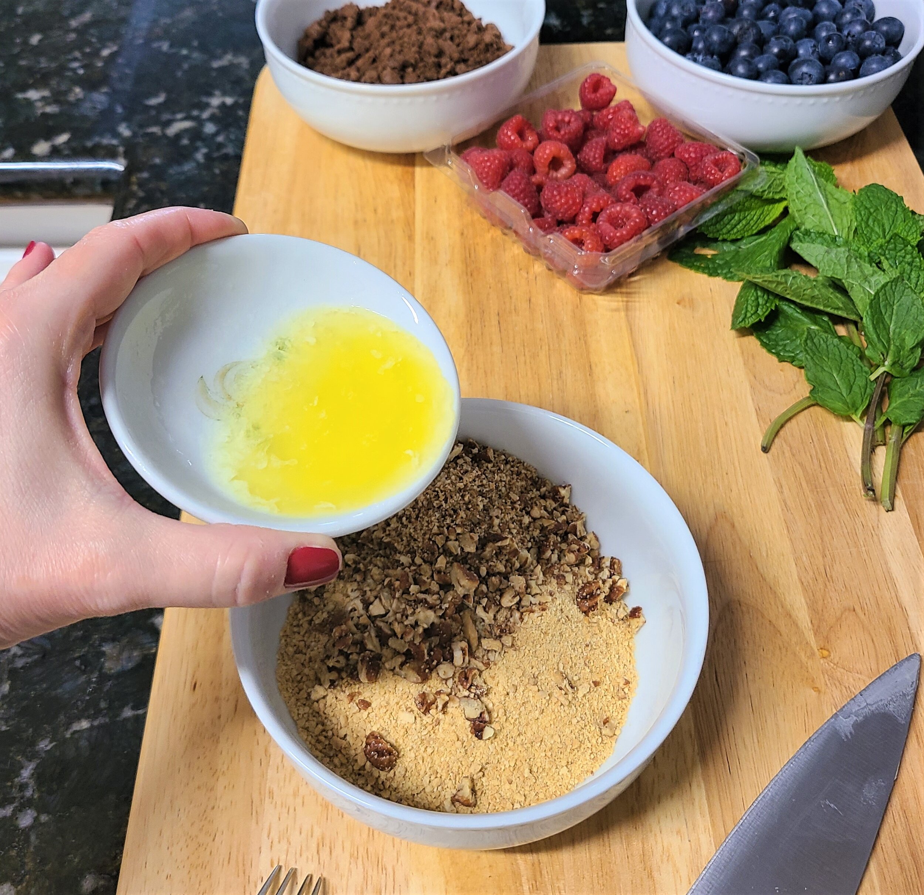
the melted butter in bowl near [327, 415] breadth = 0.076 m
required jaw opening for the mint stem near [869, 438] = 0.004 m
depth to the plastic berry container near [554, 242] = 0.522 m
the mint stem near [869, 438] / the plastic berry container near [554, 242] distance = 0.152 m
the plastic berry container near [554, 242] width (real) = 0.134 m
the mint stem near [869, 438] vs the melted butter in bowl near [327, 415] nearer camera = the melted butter in bowl
